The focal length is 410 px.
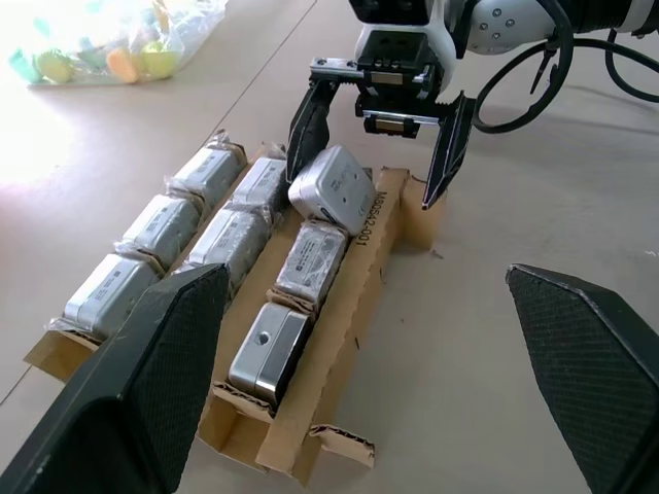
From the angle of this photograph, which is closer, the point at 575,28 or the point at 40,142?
the point at 575,28

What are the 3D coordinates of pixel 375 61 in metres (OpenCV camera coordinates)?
(0.026, -0.107, 0.229)

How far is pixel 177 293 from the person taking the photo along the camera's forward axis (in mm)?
75

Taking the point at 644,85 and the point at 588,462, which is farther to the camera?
the point at 644,85

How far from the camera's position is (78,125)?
37.3 centimetres

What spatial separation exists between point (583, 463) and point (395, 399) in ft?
0.421

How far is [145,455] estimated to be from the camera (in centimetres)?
6.2

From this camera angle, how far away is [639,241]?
246 mm

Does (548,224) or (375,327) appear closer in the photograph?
(375,327)

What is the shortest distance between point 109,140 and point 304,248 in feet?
0.826

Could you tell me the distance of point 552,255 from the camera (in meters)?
0.244

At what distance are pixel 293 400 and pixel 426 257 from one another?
0.125 m

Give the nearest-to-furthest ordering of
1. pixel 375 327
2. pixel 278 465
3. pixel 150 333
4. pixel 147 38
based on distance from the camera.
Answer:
1. pixel 150 333
2. pixel 278 465
3. pixel 375 327
4. pixel 147 38

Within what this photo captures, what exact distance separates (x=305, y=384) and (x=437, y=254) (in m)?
0.123

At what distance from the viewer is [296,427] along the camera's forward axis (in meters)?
0.163

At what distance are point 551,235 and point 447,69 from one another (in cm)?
12.2

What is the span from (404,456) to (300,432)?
0.168 feet

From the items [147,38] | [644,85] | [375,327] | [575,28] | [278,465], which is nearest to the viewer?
[278,465]

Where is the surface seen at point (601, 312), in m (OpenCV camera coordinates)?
(0.047, 0.011, 0.069)

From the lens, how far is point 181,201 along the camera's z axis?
0.758 feet

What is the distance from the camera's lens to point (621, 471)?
6.2 cm

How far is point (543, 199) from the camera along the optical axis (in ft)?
0.901

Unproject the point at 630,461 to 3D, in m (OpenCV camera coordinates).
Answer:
(0.046, 0.032, 0.061)
